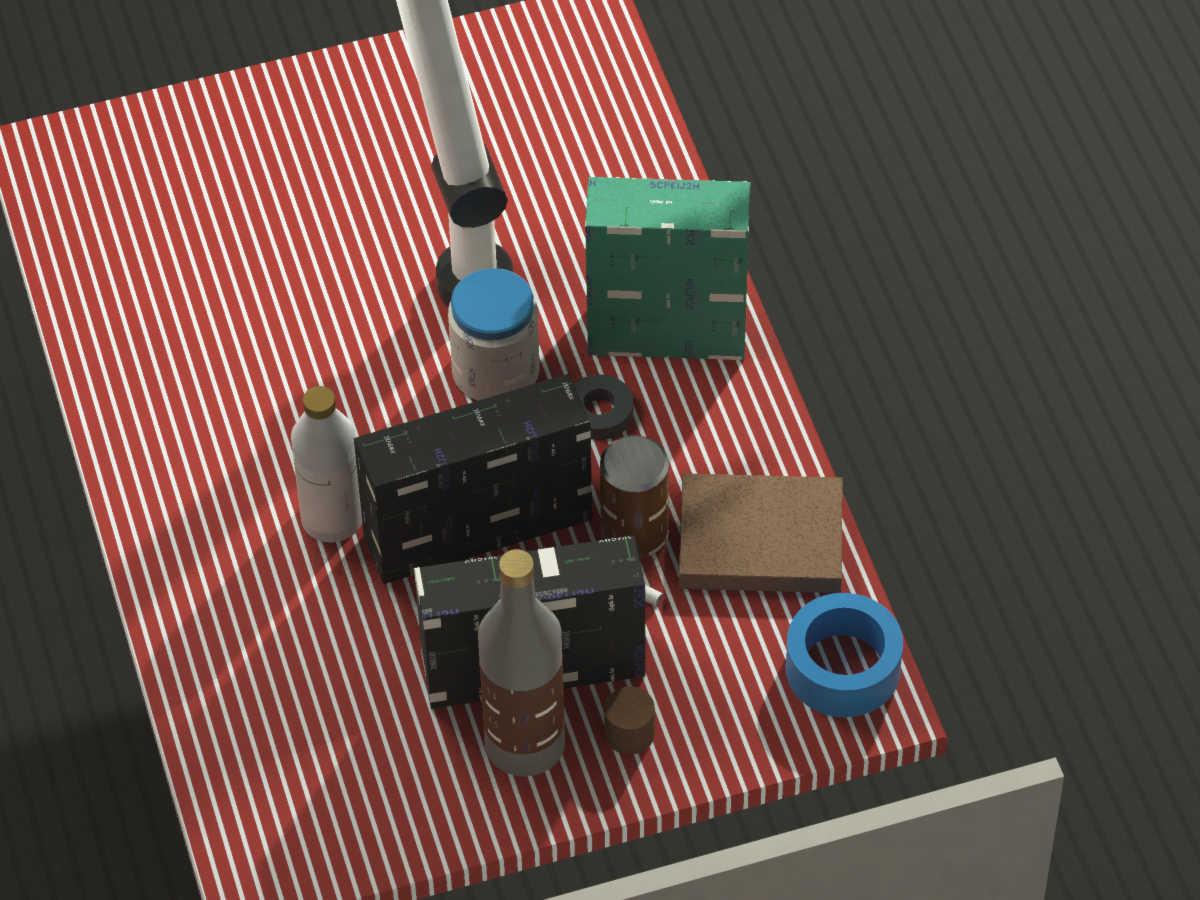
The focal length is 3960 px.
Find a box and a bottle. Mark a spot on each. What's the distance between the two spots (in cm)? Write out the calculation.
Box: pixel (475, 477), depth ≈ 376.6 cm
Bottle: pixel (521, 675), depth ≈ 358.1 cm
Difference in the image plane ≈ 18.4 cm
Depth difference = 376.6 - 358.1 = 18.5 cm
Distance = √(difference in the image plane² + depth difference²) = √(18.4² + 18.5²) = 26.1 cm
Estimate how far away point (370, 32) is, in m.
5.266
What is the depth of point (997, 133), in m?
5.153
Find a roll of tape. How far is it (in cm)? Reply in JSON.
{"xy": [609, 394], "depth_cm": 396.7}
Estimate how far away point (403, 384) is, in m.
3.994
